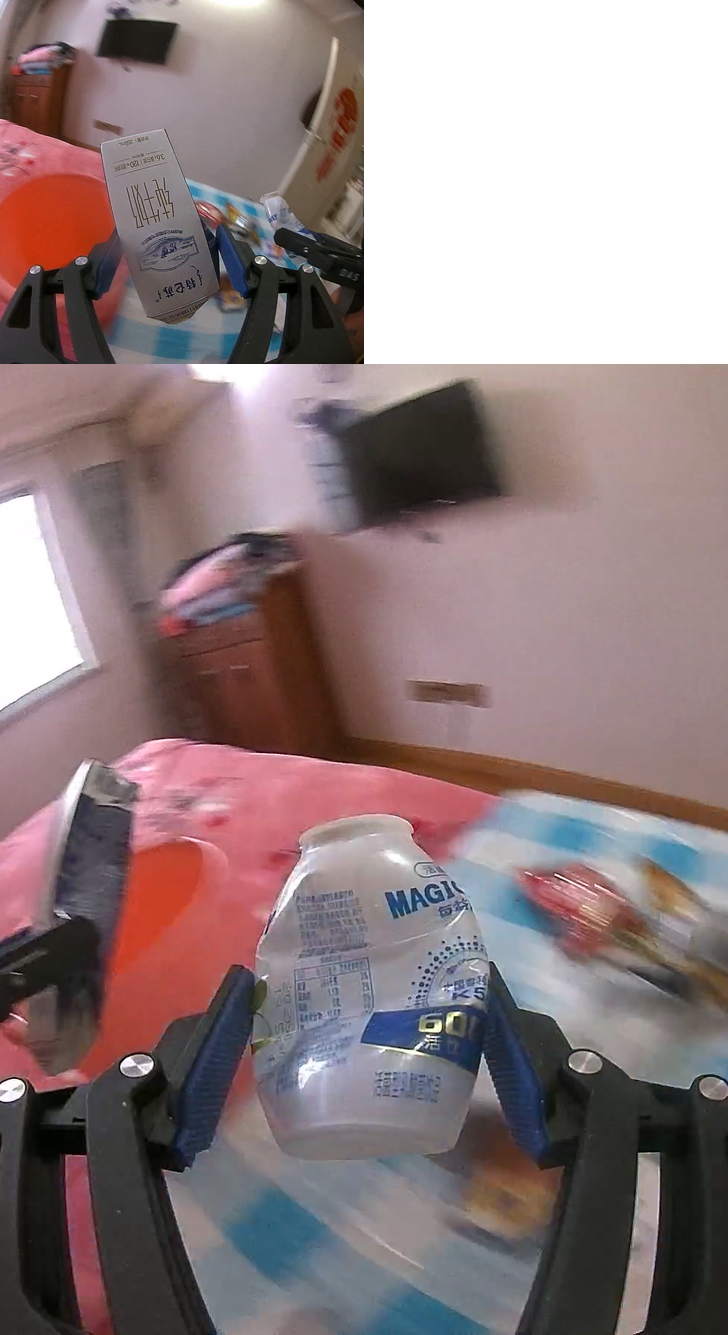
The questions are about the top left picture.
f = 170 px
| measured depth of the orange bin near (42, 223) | 22.3 centimetres |
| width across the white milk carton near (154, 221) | 5.2 centimetres |
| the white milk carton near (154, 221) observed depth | 10.2 centimetres |
